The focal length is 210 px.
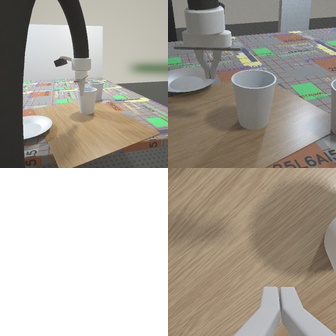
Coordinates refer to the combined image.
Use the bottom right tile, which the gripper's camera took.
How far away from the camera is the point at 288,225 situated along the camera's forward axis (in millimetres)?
218

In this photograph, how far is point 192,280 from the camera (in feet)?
0.802

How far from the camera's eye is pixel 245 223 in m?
0.219

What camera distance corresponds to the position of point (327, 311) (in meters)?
0.254

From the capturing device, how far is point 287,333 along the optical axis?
268mm

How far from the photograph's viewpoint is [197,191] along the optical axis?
8.22 inches
